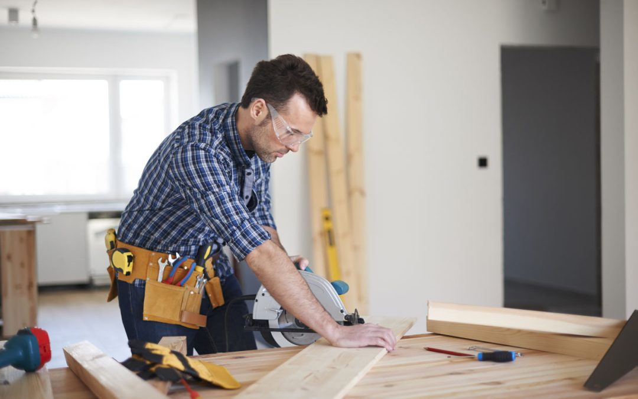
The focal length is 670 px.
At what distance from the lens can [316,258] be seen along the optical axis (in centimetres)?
429

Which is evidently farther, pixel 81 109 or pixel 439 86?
pixel 81 109

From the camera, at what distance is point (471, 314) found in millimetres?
1841

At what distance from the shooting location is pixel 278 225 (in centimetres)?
430

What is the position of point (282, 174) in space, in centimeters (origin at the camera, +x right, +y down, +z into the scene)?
(-23, -16, 433)

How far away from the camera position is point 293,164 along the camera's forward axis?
14.3 feet

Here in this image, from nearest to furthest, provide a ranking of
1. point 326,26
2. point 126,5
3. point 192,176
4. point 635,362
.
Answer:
point 635,362, point 192,176, point 326,26, point 126,5

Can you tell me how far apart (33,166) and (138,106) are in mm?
1366

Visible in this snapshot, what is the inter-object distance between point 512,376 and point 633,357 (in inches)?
10.5

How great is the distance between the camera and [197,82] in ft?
26.5

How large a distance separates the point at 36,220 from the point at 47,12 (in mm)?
2846

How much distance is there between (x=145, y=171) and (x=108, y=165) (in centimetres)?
614

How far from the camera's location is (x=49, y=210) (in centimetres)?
727

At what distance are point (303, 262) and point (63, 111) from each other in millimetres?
6378

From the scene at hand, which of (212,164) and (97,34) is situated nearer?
(212,164)

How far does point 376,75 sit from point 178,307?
9.20 ft

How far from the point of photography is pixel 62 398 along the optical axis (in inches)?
54.6

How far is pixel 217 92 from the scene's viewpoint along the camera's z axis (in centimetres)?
514

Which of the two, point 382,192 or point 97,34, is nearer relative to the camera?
point 382,192

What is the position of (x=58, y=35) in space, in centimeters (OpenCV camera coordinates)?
(-291, -183, 753)

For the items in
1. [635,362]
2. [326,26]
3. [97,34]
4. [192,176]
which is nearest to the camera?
[635,362]

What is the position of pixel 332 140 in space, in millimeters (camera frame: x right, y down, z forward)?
(85, -379, 4316)

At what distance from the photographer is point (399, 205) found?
15.0 ft
